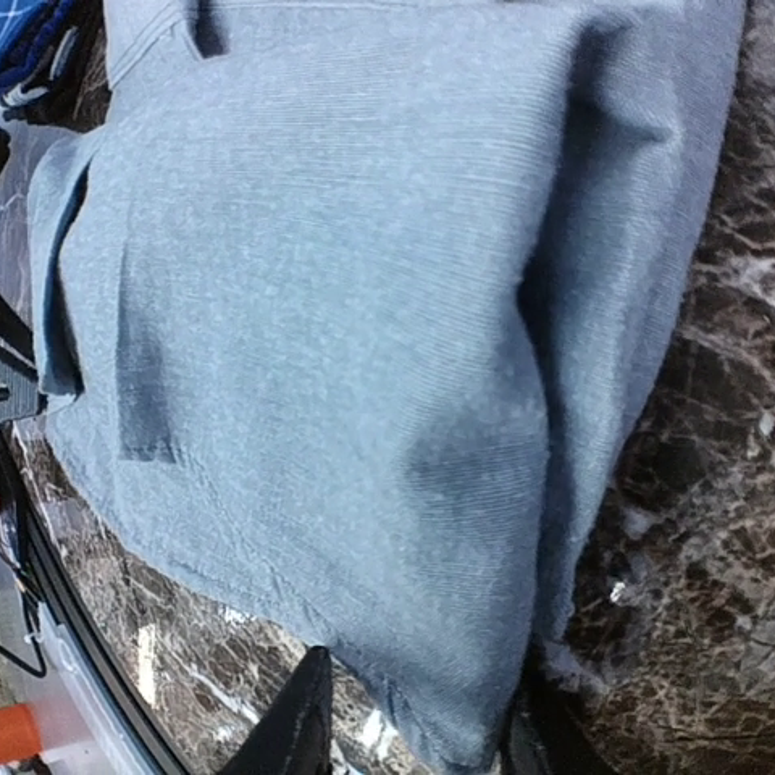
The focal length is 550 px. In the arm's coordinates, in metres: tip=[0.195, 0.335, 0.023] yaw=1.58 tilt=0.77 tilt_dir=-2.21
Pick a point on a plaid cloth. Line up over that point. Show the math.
Plaid cloth: pixel (2, 39)
Going straight down, the gripper lands at: (415, 669)
Offset right in the image ≈ -0.290 m
Offset up in the image ≈ 0.273 m
Image right, in the arm's axes = (cos(yaw), sin(yaw)) = (cos(1.58), sin(1.58)) = (-0.009, 1.000)
Image up, in the arm's axes = (-sin(yaw), cos(yaw)) = (-1.000, -0.009)
Move = offset right × image right + offset up × image up = -0.290 × (-0.009, 1.000) + 0.273 × (-1.000, -0.009) = (-0.270, -0.292) m
Target = tip + move = (0.195, 0.335) + (-0.270, -0.292) = (-0.075, 0.043) m
Length of the move = √((-0.270)² + (-0.292)²) = 0.398 m
Already lined up (within 0.02 m)? 0.398 ≥ 0.02, so no
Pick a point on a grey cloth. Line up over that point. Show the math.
Grey cloth: pixel (360, 254)
Going straight down, the gripper lands at: (415, 669)
Offset right in the image ≈ 0.010 m (measured in the arm's xy plane; from this camera angle, the point appears left of the landing spot)
Offset up in the image ≈ 0.070 m
Image right, in the arm's axes = (cos(yaw), sin(yaw)) = (cos(1.58), sin(1.58)) = (-0.009, 1.000)
Image up, in the arm's axes = (-sin(yaw), cos(yaw)) = (-1.000, -0.009)
Move = offset right × image right + offset up × image up = 0.010 × (-0.009, 1.000) + 0.070 × (-1.000, -0.009) = (-0.070, 0.009) m
Target = tip + move = (0.195, 0.335) + (-0.070, 0.009) = (0.125, 0.344) m
Length of the move = √((-0.070)² + 0.009²) = 0.071 m
Already lined up (within 0.02 m)? 0.071 ≥ 0.02, so no
